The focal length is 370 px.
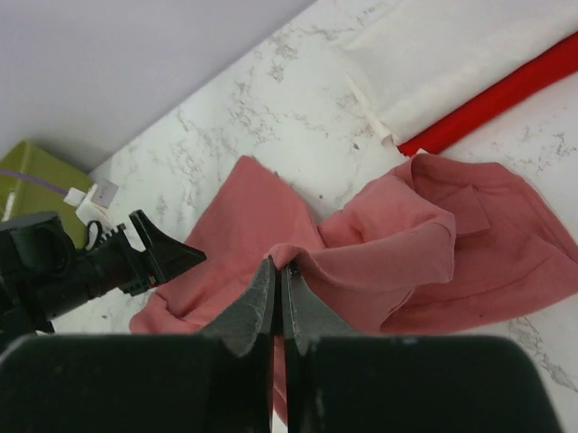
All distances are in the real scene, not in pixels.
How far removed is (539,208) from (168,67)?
0.68 metres

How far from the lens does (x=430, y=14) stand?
0.43 meters

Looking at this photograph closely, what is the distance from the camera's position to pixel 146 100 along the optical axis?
780 millimetres

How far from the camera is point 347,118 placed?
0.51 m

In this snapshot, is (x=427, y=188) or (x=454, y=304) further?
(x=427, y=188)

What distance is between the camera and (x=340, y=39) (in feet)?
1.89

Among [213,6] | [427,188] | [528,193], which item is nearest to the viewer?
[528,193]

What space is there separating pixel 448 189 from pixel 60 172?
79.7 cm

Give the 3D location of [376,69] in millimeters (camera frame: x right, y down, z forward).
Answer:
(104, -177, 437)

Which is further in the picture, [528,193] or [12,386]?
[528,193]

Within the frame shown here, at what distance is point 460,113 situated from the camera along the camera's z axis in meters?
0.38

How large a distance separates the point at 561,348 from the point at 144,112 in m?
0.82

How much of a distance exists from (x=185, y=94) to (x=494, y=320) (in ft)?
2.33

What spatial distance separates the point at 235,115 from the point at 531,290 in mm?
528

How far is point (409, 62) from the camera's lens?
0.41 m

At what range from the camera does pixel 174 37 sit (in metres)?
0.67

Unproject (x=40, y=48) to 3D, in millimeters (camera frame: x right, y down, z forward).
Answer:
(-453, -306, 652)

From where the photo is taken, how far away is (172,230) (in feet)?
2.10

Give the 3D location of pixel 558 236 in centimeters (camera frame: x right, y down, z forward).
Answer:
(23.1, 1.8, 31.2)

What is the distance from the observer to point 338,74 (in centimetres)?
54.8

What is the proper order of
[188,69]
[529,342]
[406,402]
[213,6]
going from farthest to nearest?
[188,69] → [213,6] → [529,342] → [406,402]

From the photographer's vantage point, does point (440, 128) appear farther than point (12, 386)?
Yes

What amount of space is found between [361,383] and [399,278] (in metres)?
0.17
